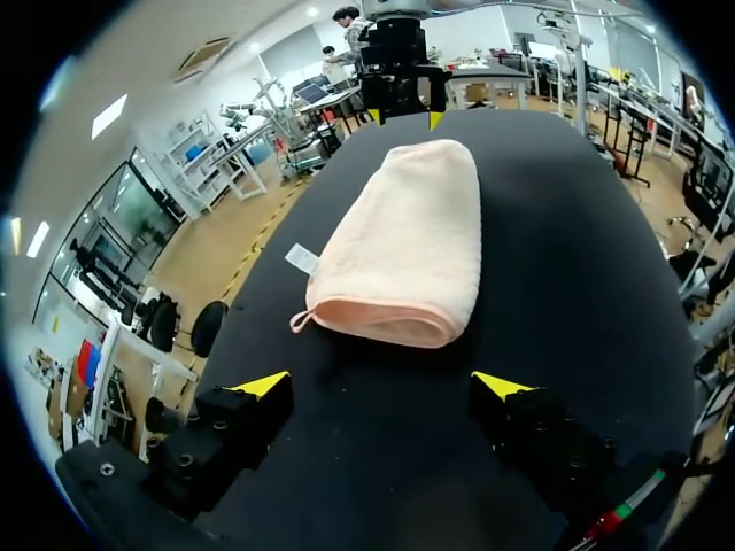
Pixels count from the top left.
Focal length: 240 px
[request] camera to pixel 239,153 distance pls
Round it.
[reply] 217 centimetres.
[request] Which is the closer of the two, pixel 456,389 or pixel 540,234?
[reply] Pixel 456,389.
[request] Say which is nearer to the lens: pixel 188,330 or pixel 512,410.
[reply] Pixel 512,410.
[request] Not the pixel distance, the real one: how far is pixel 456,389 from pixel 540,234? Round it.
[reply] 22 centimetres.
